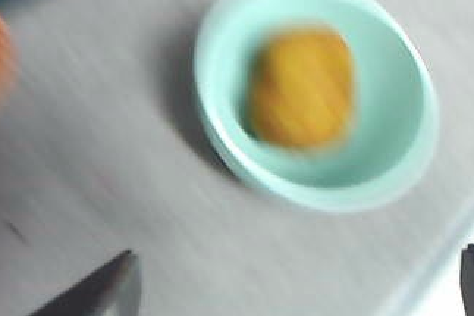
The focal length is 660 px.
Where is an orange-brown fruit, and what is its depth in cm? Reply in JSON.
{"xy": [303, 80], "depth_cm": 33.1}
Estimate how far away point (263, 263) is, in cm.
33.0
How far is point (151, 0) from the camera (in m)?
0.367
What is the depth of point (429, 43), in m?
0.426
